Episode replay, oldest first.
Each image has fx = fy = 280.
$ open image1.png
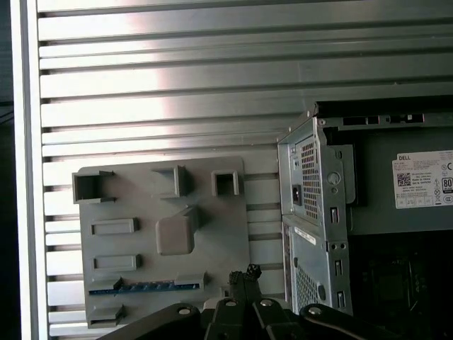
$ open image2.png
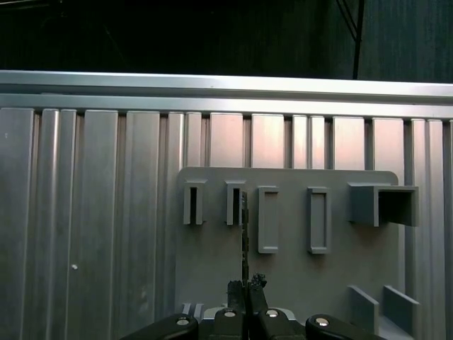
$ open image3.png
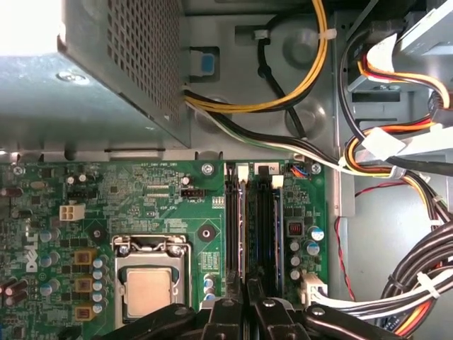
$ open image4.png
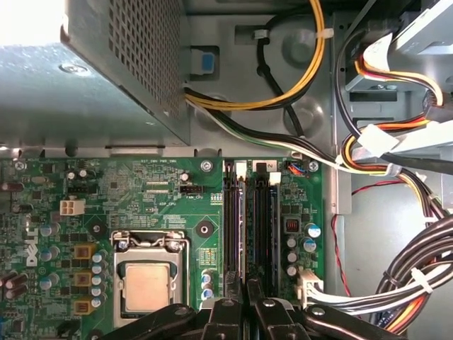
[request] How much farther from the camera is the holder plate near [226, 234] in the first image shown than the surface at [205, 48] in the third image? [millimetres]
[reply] 162 mm
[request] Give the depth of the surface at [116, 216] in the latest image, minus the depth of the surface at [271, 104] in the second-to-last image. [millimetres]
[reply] 30 mm
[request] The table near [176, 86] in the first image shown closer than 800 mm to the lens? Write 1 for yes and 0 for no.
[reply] 1
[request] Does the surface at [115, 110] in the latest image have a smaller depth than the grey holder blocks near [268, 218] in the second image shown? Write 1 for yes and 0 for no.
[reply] 1
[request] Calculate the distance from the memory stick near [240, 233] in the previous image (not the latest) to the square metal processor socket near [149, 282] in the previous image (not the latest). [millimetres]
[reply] 71 mm
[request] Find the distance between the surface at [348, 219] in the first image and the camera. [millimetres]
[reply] 214 mm
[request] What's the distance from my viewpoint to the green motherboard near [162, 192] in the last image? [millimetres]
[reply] 193 mm
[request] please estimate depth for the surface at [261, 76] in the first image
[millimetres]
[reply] 376 mm
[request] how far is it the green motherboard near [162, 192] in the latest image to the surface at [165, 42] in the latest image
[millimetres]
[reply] 97 mm
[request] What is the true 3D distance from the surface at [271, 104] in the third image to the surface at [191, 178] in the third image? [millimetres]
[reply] 70 mm
